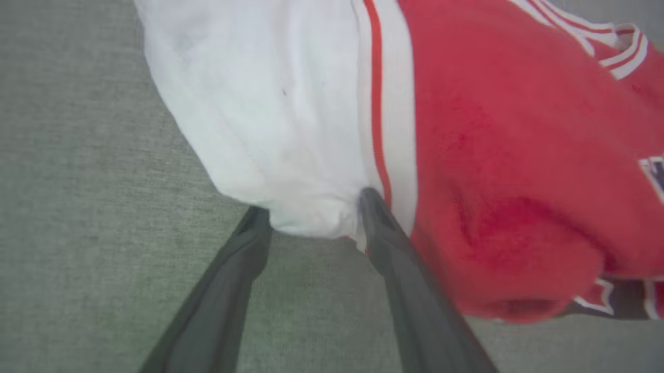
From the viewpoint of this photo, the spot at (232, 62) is 0.11 metres away.
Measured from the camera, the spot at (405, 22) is 0.13 metres away.
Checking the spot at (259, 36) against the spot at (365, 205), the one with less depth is the spot at (365, 205).
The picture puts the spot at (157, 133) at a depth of 0.11 metres.
